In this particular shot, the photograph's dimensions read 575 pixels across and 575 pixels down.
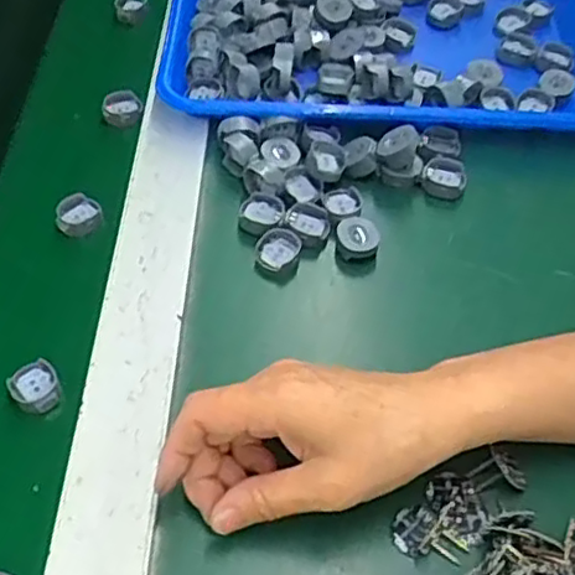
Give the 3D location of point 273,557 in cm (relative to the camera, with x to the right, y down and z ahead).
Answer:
(-0.7, 13.0, 38.0)

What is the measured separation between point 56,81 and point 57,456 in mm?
311

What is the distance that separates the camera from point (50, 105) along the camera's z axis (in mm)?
576

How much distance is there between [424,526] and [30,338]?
241 millimetres

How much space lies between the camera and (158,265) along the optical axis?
0.477 meters

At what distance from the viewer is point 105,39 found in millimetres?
638

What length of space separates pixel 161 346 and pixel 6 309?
0.100 meters

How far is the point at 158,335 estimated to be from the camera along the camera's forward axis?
44.8 cm

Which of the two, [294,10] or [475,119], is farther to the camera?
[294,10]

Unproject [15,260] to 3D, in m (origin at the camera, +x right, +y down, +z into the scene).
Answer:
(-0.173, -0.017, 0.487)

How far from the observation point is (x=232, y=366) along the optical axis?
1.447 ft

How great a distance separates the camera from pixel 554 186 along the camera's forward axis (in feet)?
1.815

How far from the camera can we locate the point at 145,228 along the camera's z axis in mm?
495

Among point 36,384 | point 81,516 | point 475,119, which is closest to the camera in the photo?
point 81,516

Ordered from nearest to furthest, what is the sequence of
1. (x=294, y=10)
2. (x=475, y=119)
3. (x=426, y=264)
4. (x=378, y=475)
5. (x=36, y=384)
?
(x=378, y=475), (x=36, y=384), (x=426, y=264), (x=475, y=119), (x=294, y=10)

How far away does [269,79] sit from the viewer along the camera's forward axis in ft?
1.810

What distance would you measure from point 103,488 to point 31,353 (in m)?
0.096

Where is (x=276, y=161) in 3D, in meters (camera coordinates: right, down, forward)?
(-0.007, -0.084, 0.512)

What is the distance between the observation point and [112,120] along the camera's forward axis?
0.566 meters

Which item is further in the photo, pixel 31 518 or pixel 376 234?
pixel 376 234

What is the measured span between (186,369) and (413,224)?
17.7 cm

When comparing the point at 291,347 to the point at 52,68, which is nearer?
the point at 291,347

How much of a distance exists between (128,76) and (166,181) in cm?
12.4
